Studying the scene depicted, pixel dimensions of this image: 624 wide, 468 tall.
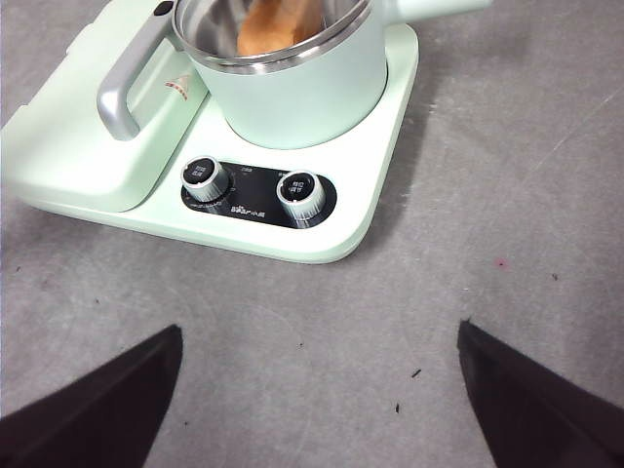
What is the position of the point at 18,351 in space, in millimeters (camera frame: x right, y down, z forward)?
(-269, 106, 393)

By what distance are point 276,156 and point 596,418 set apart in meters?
0.319

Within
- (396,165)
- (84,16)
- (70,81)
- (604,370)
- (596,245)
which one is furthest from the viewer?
(84,16)

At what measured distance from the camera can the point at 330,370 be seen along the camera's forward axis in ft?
1.063

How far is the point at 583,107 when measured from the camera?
1.280 ft

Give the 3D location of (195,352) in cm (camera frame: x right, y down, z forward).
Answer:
(-10.0, 9.7, 35.5)

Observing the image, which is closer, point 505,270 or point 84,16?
point 505,270

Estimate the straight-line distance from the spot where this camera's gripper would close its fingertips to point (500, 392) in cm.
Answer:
4.7

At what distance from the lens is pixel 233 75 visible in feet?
1.015

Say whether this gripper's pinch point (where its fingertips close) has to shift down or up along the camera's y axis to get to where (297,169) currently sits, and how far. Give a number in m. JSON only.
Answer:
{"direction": "up", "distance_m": 0.077}

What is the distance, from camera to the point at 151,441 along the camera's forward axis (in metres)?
0.106

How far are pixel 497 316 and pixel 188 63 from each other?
13.37 inches

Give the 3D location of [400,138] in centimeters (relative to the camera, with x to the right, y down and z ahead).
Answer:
(7.6, -8.9, 41.8)

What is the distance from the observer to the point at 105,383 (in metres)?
0.088

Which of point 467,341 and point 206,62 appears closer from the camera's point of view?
point 467,341

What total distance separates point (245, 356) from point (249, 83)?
20.5 cm

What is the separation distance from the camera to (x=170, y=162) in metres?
0.386

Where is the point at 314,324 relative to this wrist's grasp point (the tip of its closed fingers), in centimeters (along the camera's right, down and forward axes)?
(-0.5, 4.2, 22.1)

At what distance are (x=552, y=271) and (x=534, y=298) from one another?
2.6 centimetres

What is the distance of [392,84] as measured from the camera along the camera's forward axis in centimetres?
37.8

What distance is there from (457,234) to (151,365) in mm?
296

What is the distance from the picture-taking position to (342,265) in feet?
1.195

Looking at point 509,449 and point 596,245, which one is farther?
point 596,245

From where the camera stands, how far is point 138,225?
0.376 m

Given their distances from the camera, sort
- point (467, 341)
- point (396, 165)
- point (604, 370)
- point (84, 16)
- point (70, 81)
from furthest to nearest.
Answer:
point (84, 16) → point (70, 81) → point (396, 165) → point (604, 370) → point (467, 341)

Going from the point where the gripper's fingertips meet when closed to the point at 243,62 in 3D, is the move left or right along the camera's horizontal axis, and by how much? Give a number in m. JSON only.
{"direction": "left", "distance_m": 0.053}

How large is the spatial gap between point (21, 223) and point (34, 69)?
0.282 metres
